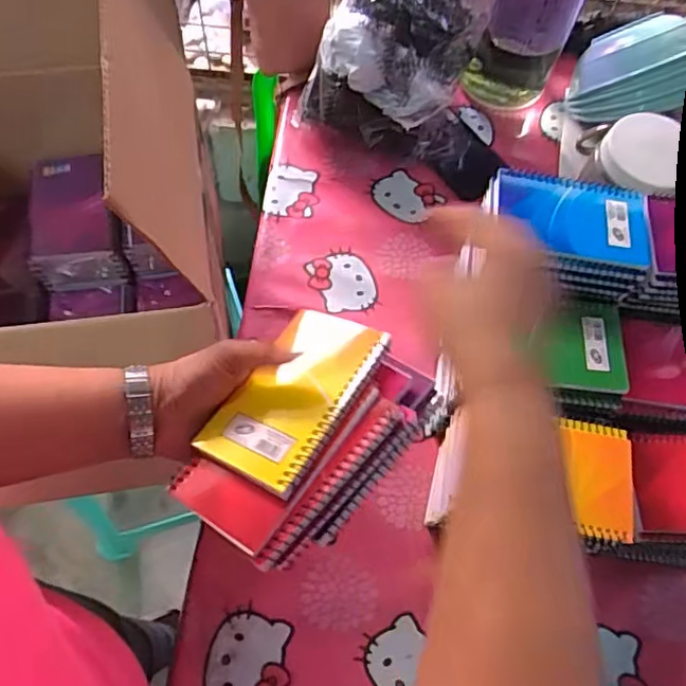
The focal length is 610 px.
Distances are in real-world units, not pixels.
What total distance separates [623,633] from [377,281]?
1.387ft

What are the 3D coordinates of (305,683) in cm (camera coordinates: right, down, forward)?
(-3.3, 29.4, 52.6)

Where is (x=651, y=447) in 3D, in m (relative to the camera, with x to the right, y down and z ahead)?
(0.260, 0.088, 0.512)

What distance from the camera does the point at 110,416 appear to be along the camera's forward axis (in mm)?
391

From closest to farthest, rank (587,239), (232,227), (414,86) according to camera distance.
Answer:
1. (587,239)
2. (414,86)
3. (232,227)

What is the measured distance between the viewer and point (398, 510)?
59.1 cm

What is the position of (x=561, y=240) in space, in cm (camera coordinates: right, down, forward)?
(18.8, -8.8, 52.1)

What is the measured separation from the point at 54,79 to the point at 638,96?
2.095 ft

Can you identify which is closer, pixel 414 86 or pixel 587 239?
pixel 587 239

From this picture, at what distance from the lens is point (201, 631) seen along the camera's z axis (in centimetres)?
53.9

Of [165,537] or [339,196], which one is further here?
[165,537]

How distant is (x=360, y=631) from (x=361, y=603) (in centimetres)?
2.3

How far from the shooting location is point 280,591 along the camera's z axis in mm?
552

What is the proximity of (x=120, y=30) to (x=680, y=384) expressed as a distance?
1.970 feet

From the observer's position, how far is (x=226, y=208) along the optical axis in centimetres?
120.7

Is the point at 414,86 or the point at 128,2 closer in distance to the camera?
the point at 128,2

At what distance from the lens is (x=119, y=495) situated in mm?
1280

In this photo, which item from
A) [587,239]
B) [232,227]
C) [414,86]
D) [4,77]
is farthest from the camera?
[232,227]

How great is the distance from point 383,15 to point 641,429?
0.490m

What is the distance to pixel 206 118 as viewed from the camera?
106.0 cm

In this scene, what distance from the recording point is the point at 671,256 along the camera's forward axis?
1.775ft

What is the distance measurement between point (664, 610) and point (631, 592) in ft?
0.107

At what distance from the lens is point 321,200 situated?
0.739 m
